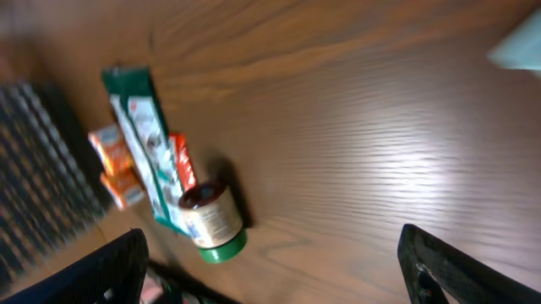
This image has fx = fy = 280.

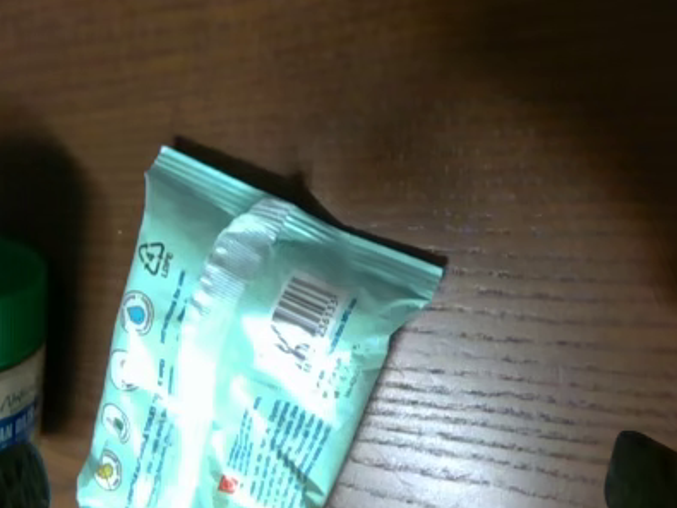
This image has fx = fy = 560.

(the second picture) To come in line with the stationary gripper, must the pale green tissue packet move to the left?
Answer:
No
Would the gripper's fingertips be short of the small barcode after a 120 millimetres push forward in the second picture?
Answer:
No
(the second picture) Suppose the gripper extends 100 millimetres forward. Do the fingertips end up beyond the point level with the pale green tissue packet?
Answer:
Yes
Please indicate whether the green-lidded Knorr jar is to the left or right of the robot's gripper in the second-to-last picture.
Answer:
Left
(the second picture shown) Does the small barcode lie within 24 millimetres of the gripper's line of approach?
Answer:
Yes
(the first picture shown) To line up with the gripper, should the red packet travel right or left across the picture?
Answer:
Right
